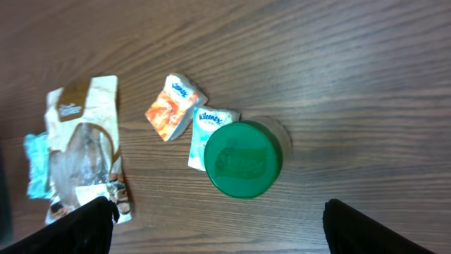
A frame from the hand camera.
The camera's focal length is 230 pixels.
Q: Work out the vector from the gripper's fingertips to the orange pack, giving x, y, z in m along the camera axes x forward, y right, z down.
A: 0.175, -0.050, -0.070
Q: Tell me the coordinates of the green lid in the camera's frame of reference, where the axes are x forward, y right, z down, in m.
A: 0.190, 0.017, 0.024
